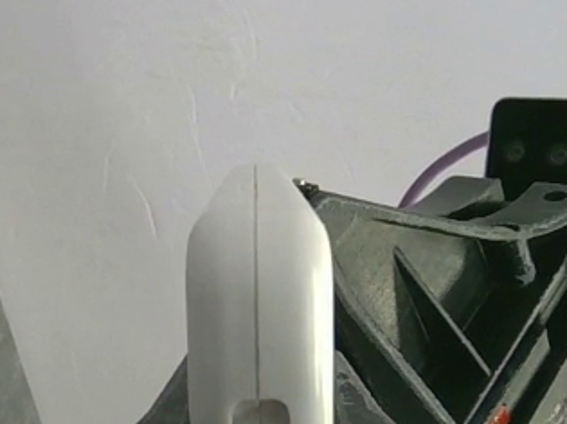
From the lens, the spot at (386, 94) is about 82 cm away.
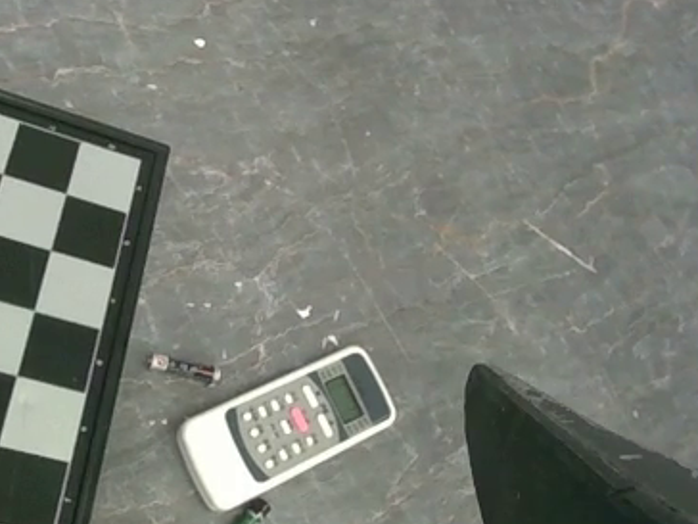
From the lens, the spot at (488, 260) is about 62 cm away.
